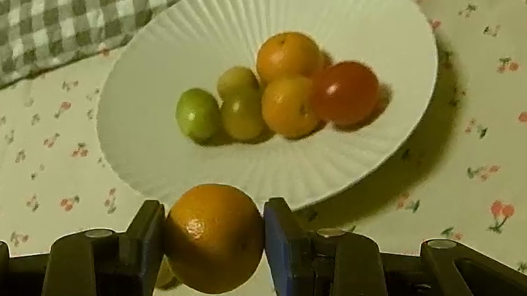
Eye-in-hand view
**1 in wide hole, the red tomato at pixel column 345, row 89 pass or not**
no

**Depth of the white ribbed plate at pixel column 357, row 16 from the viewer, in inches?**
12.5

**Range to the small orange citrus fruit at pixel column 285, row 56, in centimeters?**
30.1

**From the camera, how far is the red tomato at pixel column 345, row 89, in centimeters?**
25.4

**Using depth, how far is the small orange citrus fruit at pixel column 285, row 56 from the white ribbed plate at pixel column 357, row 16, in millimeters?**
59

